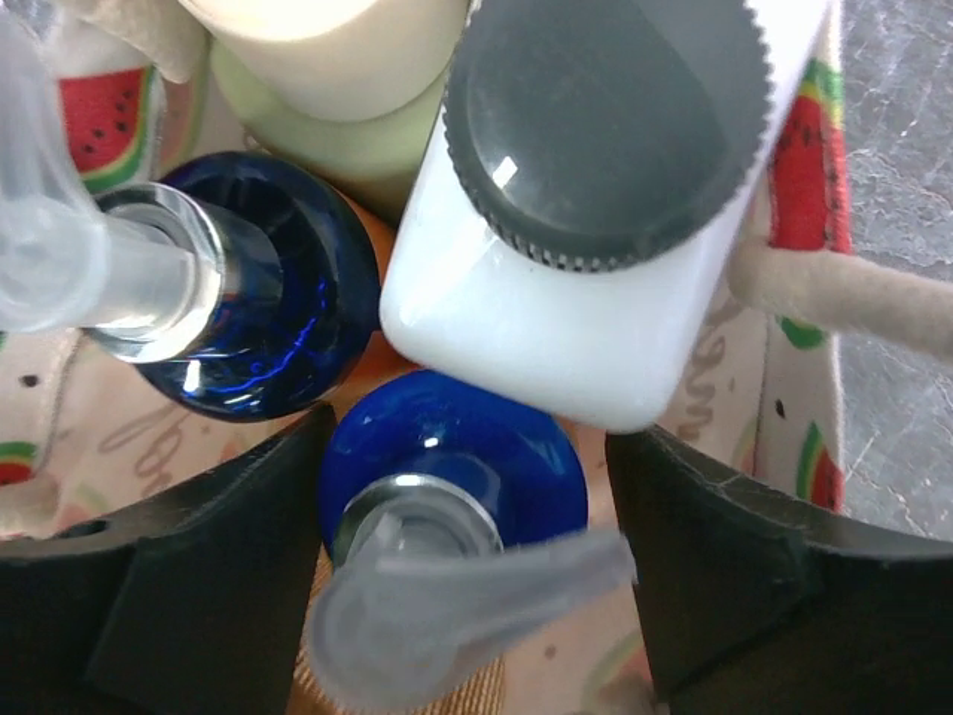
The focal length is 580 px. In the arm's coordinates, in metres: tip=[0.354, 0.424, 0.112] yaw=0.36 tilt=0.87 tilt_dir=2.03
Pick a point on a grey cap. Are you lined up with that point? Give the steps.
Grey cap: pixel (596, 195)
Spot straight below the gripper: (469, 425)
Gap right in the image ≈ 0.025 m
Gap up in the image ≈ 0.037 m
Image right, in the arm's axes = (cos(yaw), sin(yaw)) = (cos(0.36), sin(0.36)) = (0.936, 0.352)
Image up, in the arm's axes = (-sin(yaw), cos(yaw)) = (-0.352, 0.936)
Move = gap right × image right + gap up × image up = 0.025 × (0.936, 0.352) + 0.037 × (-0.352, 0.936) = (0.010, 0.043) m
Goal = tip + move = (0.354, 0.424) + (0.010, 0.043) = (0.364, 0.467) m
Distance to move = √(0.010² + 0.043²) = 0.044 m
Lined up (within 0.02 m)? 0.044 ≥ 0.02, so no
